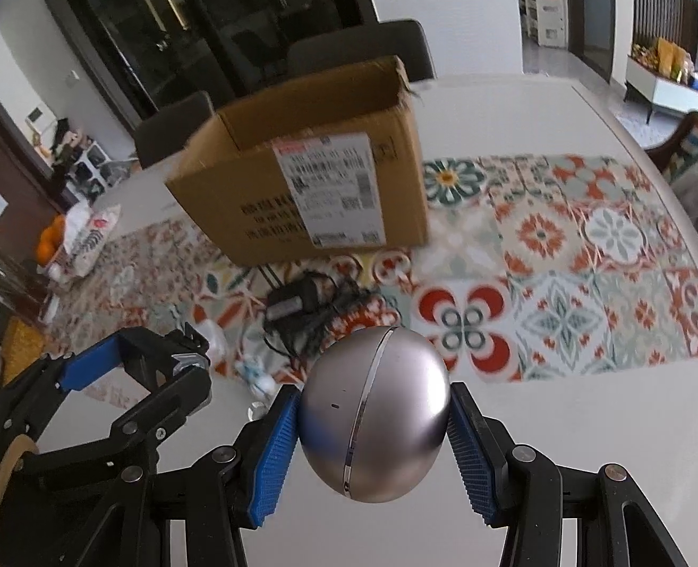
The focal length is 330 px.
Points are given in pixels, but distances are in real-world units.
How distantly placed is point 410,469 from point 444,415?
2.1 centimetres

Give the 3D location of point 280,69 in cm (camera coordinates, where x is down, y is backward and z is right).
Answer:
(-108.7, -137.6, -36.4)

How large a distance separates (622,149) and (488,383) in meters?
0.410

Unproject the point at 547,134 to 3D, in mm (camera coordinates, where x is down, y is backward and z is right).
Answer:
(-225, -377, 281)

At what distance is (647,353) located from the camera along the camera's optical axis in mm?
191

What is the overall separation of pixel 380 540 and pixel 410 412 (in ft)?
0.593

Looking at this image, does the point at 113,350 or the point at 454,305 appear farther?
the point at 454,305

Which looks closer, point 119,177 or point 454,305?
point 454,305

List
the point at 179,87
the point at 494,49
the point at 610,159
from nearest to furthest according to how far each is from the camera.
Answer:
the point at 610,159 < the point at 494,49 < the point at 179,87

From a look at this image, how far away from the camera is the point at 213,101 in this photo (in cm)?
156.3

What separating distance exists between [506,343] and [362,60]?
0.752 meters

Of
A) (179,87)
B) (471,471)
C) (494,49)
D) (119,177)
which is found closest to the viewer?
(471,471)

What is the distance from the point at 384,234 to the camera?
1.026ft

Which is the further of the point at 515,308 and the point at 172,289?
the point at 172,289

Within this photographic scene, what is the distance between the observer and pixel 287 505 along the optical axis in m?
0.224

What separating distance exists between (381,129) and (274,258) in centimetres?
19.9

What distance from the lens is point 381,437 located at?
9.1 cm

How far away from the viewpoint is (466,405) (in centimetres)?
9.3

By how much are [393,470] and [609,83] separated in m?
3.162

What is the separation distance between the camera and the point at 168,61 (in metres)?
1.329

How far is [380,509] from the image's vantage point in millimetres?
204

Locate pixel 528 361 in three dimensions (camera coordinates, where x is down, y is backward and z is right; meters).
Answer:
(0.062, -0.231, 0.145)

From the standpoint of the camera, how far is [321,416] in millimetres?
97
